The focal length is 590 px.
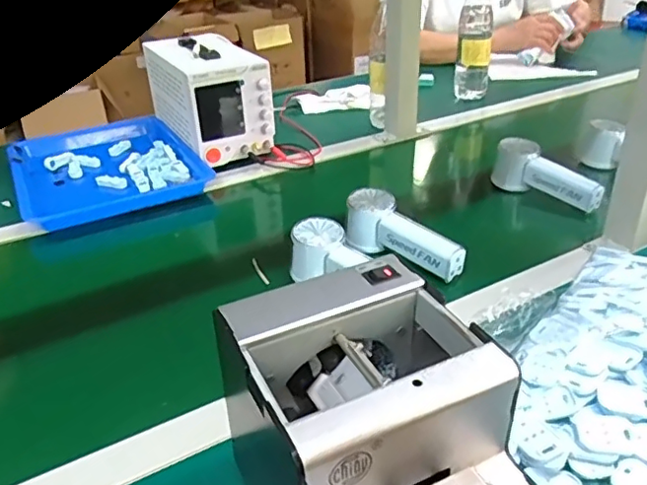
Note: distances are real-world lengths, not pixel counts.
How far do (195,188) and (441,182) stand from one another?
2.049 feet

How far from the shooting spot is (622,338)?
0.494 metres

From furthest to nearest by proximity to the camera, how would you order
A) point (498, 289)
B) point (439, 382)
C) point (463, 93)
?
point (463, 93) → point (498, 289) → point (439, 382)

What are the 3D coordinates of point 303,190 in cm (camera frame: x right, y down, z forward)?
(-3.4, -8.8, 99.5)

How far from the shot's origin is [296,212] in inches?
39.80

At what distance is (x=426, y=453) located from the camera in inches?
12.70

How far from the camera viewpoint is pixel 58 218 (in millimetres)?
798

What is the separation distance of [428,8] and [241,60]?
0.870 metres

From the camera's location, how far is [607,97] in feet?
4.207

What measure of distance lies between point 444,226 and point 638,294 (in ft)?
2.662

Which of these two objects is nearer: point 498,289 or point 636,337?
point 636,337

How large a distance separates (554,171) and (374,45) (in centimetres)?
43.3

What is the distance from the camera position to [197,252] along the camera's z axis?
3.169ft

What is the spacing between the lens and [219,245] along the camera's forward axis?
1014mm

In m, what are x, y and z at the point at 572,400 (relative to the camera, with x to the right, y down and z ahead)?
(0.190, 0.121, 0.448)

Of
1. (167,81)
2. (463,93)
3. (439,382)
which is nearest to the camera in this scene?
(439,382)

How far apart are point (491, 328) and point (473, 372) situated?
25.1cm

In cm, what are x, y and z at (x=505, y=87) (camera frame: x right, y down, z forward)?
(43.2, -36.9, 139.2)

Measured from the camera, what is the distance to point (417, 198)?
4.340 feet

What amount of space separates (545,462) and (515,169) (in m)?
0.499

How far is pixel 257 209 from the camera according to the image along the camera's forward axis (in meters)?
1.002

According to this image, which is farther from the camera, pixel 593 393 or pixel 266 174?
pixel 266 174
